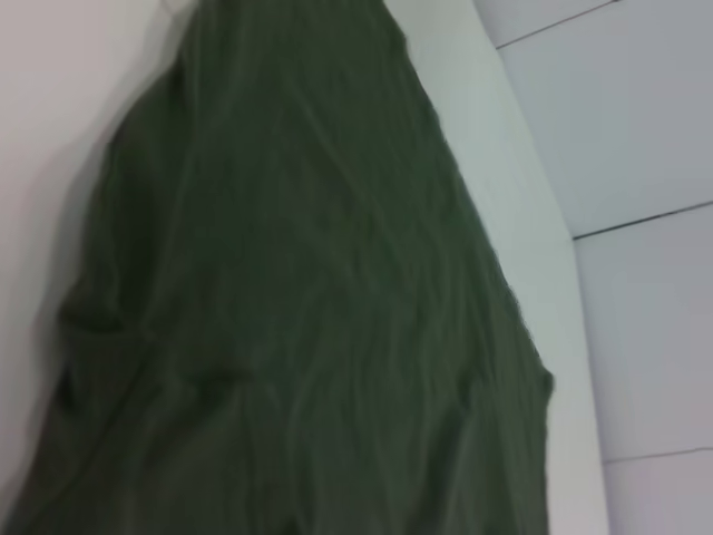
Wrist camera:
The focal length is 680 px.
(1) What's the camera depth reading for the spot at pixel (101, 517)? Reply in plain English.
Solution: By my estimate, the spot at pixel (101, 517) is 17.3 cm from the camera.
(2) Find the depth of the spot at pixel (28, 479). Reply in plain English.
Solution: The spot at pixel (28, 479) appears at a camera distance of 16.7 cm.
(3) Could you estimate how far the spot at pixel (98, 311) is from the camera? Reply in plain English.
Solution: The spot at pixel (98, 311) sits 19.1 cm from the camera.
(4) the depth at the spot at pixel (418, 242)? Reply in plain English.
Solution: The spot at pixel (418, 242) has a depth from the camera of 45.3 cm.
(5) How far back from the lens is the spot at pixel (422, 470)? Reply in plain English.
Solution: Measured from the camera, the spot at pixel (422, 470) is 36.9 cm away.
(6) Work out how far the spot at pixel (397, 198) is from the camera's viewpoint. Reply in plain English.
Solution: The depth of the spot at pixel (397, 198) is 43.6 cm.
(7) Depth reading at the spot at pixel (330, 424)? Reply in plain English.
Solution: The spot at pixel (330, 424) has a depth from the camera of 29.8 cm.
